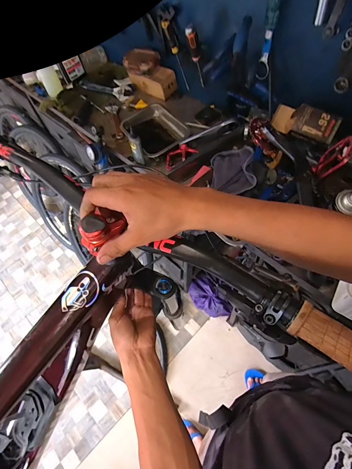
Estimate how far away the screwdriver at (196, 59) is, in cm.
89.9
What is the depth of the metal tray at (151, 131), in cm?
96.4
